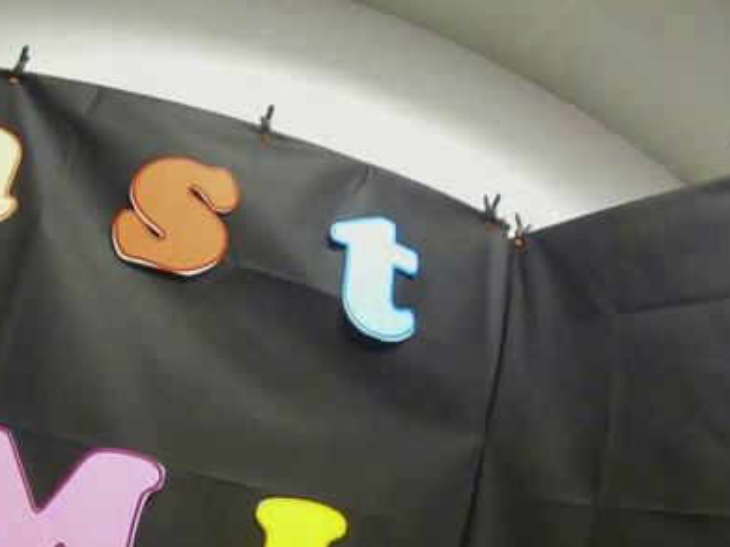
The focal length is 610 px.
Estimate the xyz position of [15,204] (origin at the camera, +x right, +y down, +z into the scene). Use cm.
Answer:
(-56.9, -16.4, 90.1)

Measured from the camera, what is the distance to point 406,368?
1.130 metres

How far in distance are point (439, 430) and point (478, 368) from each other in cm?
19.0

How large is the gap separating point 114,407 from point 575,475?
2.608 feet

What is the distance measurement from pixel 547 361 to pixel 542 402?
3.99 inches

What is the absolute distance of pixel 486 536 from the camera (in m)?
1.011

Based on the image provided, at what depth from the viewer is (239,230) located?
1097 millimetres

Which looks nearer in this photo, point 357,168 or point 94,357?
point 94,357

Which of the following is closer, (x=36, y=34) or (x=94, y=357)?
(x=94, y=357)

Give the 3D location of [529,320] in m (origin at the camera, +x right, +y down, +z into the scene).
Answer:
(0.366, 0.094, 1.300)

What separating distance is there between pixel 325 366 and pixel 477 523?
1.450ft

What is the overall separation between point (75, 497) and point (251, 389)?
34.5 cm

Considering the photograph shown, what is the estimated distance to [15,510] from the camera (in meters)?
0.671

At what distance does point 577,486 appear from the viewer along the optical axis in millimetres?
958

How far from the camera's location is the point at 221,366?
93.9 cm

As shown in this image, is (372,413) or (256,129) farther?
(256,129)

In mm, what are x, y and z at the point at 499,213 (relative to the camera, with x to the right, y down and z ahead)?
(364, -193, 1580)

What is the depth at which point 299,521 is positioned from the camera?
0.876 m

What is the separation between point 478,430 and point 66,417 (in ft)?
2.568

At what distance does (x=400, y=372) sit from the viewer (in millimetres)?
1120

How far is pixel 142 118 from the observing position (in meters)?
1.139

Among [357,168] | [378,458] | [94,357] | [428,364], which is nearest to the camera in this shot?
[94,357]

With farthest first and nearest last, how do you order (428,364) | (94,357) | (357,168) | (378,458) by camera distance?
(357,168)
(428,364)
(378,458)
(94,357)
